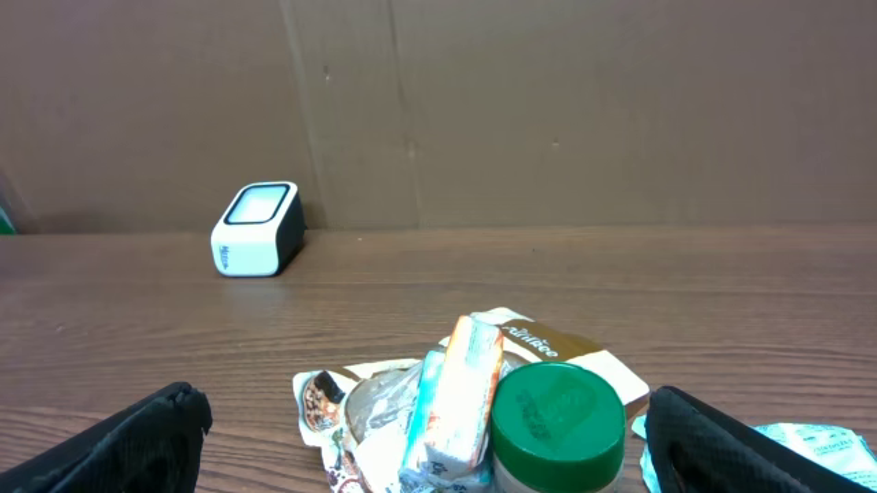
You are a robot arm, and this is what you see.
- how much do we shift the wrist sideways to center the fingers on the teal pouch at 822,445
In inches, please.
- The sideways correction needed to align the end effector with the teal pouch at 822,445 is 8.5 inches right.
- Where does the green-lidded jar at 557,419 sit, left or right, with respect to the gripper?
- To reach the green-lidded jar at 557,419, the hand has to go right.
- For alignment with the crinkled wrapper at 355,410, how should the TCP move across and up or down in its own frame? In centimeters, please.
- Aligning the claw with the crinkled wrapper at 355,410 in the tool frame takes 5.5 centimeters left and 15.6 centimeters down.
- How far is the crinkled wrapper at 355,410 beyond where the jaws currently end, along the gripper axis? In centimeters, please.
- Measured along the approach axis, the fingertips are short of the crinkled wrapper at 355,410 by 15.5 centimeters.
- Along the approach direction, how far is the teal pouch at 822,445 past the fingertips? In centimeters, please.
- Along the gripper's pointing direction, the teal pouch at 822,445 lies ahead of the fingertips by 10.6 centimeters.
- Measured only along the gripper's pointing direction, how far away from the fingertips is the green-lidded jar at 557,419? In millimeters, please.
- The gripper's remaining advance to be level with the green-lidded jar at 557,419 is 86 millimeters.
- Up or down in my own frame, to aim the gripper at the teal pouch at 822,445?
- To aim directly at the teal pouch at 822,445, the end effector must shift, in its own frame, down.
